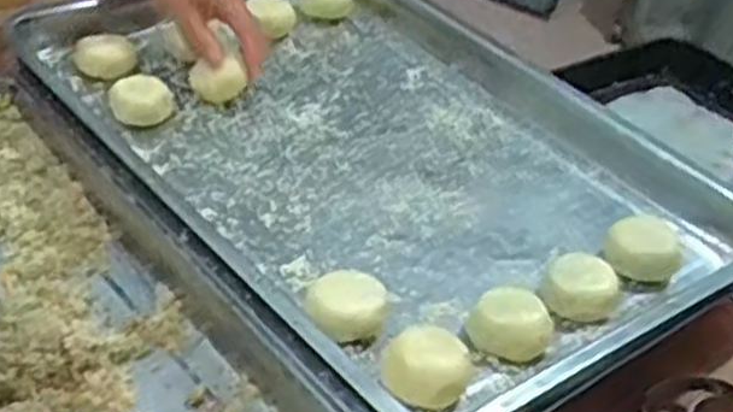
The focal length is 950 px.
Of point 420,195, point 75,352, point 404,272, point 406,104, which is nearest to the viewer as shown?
point 75,352

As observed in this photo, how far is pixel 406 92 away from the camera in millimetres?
892

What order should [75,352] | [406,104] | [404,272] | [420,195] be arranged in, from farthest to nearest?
[406,104]
[420,195]
[404,272]
[75,352]

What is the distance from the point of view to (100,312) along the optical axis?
66.2 centimetres

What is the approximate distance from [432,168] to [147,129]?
0.245 metres

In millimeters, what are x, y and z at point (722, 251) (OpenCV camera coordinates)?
(275, 35, 746)

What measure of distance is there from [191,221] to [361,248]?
0.135 metres

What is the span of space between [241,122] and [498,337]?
32.3 centimetres

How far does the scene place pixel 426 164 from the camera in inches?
31.71

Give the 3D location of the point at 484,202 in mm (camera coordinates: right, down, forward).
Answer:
(95, -2, 771)

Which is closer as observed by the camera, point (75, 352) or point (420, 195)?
point (75, 352)

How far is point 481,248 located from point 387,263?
80 mm

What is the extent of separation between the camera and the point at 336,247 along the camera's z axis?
703 millimetres

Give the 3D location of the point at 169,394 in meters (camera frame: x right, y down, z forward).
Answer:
(-0.130, 0.124, 0.615)

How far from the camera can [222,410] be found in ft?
1.990

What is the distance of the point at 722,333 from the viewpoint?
2.358ft

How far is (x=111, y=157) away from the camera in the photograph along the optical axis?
28.06 inches

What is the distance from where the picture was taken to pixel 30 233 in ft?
2.351

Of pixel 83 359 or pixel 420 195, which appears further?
pixel 420 195

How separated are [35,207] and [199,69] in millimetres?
196

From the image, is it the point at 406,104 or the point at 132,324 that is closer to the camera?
the point at 132,324

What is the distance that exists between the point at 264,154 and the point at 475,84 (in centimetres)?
23.1

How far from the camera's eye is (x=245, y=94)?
0.860 metres
